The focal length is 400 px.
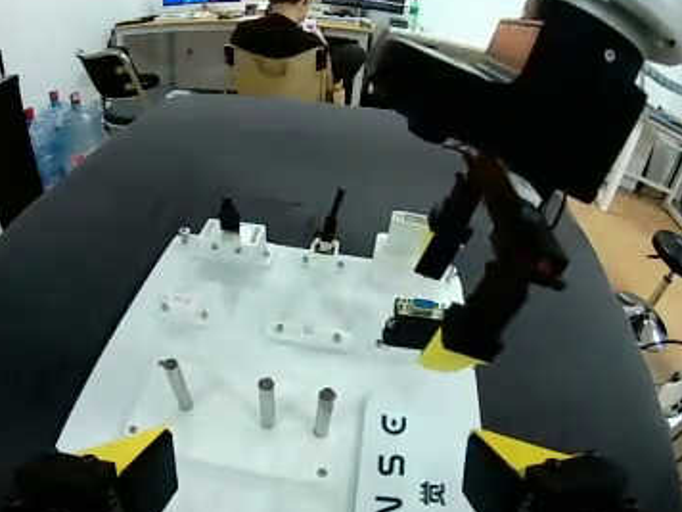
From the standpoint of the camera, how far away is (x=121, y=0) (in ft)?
6.841

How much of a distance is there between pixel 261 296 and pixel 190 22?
8.536 feet

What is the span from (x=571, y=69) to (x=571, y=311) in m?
0.277

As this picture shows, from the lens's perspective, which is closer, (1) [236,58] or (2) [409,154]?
(2) [409,154]

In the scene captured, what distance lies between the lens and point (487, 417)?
24.1 cm

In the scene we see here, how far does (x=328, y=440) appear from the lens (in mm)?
213

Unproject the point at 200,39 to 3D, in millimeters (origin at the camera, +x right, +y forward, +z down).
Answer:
(-1033, 2614, -1664)

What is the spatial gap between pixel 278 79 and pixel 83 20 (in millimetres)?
1527

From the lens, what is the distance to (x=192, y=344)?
25.8 centimetres

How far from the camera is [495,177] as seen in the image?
169mm

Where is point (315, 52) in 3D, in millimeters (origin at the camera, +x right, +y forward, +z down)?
(-97, 1523, -845)

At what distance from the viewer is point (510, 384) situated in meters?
0.265

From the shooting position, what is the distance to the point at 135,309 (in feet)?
0.901

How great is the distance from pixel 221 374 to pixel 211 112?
1.819 feet

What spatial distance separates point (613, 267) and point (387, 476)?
2.229 meters

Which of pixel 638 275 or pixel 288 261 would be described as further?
pixel 638 275

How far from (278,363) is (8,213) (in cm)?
173.4

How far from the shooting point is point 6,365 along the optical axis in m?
0.216

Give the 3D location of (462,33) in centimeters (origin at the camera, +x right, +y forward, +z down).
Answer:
(88.7, 250.6, -161.1)

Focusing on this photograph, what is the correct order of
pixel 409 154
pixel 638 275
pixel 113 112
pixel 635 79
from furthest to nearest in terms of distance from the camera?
1. pixel 638 275
2. pixel 113 112
3. pixel 409 154
4. pixel 635 79

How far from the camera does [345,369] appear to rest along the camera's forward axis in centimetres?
25.8

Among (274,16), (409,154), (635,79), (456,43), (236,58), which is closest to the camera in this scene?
(635,79)

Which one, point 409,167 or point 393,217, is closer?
point 393,217
